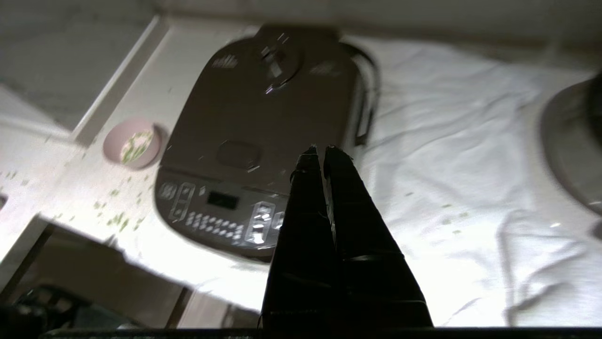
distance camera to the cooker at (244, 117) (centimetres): 41
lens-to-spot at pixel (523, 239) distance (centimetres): 43
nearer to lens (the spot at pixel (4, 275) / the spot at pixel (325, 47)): spot at pixel (325, 47)
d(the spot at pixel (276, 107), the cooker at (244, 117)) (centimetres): 5
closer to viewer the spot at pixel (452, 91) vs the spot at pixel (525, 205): spot at pixel (525, 205)
